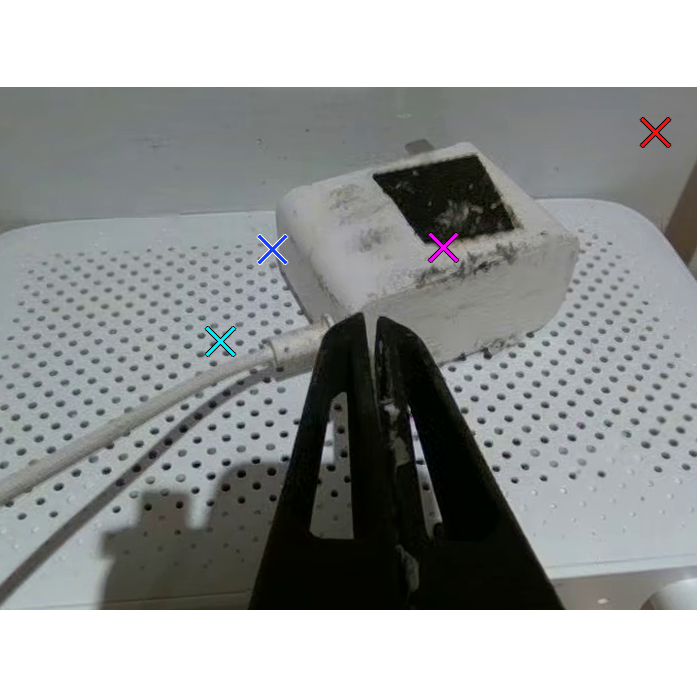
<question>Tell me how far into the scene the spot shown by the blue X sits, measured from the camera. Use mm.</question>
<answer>Roughly 194 mm.</answer>
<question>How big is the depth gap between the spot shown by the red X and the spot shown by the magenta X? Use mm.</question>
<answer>Roughly 65 mm.</answer>
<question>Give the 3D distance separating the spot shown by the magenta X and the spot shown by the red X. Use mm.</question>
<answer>Roughly 109 mm.</answer>
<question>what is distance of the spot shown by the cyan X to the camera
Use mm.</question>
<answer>Roughly 169 mm.</answer>
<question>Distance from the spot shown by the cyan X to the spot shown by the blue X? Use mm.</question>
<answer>Roughly 38 mm.</answer>
